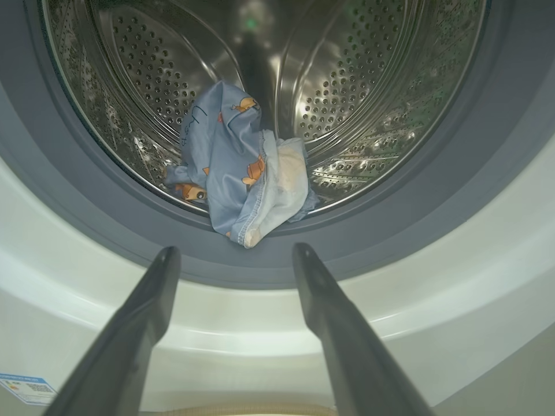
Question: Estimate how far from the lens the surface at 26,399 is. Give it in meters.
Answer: 0.318m

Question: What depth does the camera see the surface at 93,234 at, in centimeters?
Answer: 17.3cm

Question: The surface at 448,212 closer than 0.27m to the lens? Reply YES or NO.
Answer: YES

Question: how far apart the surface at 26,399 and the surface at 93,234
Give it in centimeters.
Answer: 34.0cm

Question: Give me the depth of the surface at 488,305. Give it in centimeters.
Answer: 23.8cm

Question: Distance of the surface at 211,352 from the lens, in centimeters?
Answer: 25.5cm

